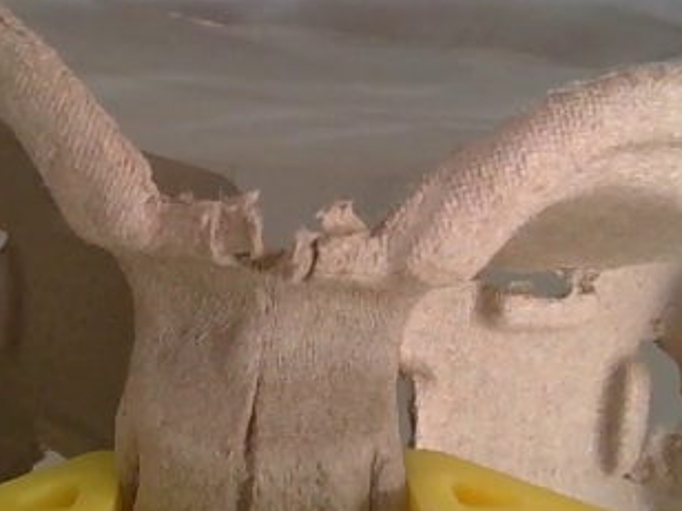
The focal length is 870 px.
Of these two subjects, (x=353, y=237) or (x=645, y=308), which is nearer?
(x=353, y=237)

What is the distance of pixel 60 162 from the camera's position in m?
0.073

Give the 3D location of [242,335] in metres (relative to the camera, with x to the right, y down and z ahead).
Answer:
(-0.009, 0.007, 0.077)

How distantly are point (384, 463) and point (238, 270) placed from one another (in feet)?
0.073

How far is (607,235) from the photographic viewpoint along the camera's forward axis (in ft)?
0.337

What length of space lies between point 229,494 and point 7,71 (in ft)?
0.136

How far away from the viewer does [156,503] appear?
7.8 centimetres

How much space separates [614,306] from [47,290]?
84 millimetres

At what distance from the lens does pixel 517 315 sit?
0.129m

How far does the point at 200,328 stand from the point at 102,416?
47 mm

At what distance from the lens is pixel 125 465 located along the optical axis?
0.082m

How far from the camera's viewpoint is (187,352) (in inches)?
3.09

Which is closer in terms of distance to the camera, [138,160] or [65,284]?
[138,160]

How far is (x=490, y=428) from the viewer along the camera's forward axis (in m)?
0.133

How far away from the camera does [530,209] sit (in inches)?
3.16

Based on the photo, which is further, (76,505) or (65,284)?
(65,284)

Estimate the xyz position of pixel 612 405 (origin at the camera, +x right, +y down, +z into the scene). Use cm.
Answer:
(4.2, 2.3, 14.3)

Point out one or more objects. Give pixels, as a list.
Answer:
- bag (264,58)
